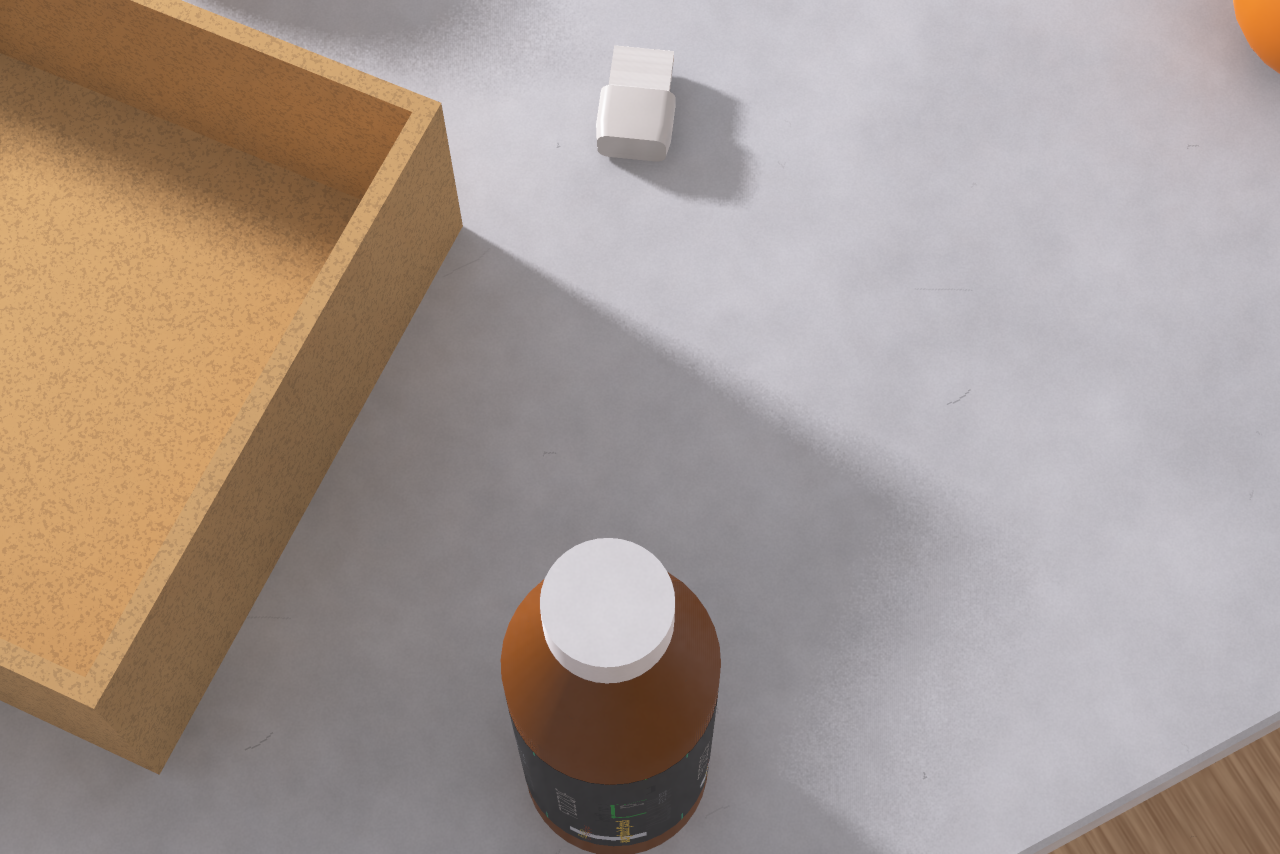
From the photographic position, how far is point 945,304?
64.0cm

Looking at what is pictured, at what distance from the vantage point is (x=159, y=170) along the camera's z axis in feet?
2.153

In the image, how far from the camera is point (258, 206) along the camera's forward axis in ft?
2.135

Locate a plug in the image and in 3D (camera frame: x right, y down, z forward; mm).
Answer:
[637,105], at (-1, -106, 652)

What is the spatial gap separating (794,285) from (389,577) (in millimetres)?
161

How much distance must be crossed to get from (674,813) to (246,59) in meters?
0.257

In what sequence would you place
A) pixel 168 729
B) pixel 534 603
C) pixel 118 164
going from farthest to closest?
pixel 118 164 → pixel 168 729 → pixel 534 603

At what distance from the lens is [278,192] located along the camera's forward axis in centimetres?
65.3

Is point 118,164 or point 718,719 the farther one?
point 118,164

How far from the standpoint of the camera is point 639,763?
47.2 centimetres

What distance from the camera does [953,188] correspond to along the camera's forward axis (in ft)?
2.153

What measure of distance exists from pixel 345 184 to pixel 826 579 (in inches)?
7.97

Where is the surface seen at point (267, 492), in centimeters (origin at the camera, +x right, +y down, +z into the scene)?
(-10.8, 1.9, 57.2)

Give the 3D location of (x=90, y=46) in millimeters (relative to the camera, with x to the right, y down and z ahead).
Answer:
(-177, -122, 638)

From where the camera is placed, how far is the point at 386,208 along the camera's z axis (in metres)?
0.573

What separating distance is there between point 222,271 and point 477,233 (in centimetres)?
8.3

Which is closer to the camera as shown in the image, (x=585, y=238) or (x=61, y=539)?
(x=61, y=539)

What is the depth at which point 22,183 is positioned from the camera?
2.147ft
